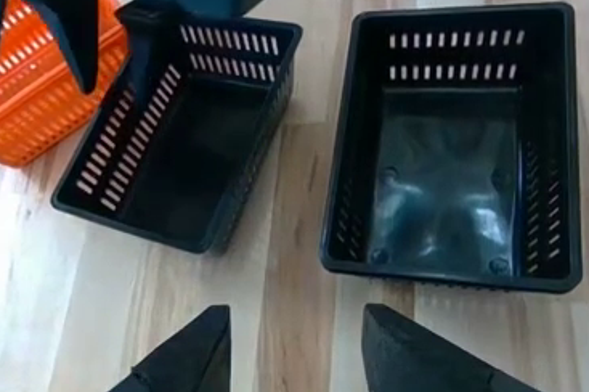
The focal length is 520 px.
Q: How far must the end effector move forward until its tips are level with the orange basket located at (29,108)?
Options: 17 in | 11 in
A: 11 in
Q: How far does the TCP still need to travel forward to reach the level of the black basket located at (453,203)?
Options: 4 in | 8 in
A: 8 in
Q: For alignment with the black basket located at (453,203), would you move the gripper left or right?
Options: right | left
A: right
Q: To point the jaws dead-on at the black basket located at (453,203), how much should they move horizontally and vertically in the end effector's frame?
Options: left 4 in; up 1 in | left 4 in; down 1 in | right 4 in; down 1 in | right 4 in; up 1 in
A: right 4 in; down 1 in
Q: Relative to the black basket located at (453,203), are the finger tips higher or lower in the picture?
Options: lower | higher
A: lower
